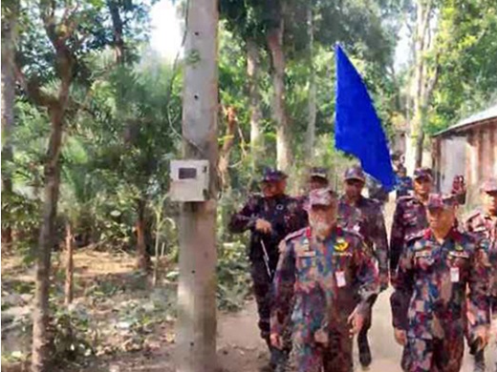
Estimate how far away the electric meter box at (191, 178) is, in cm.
596.9
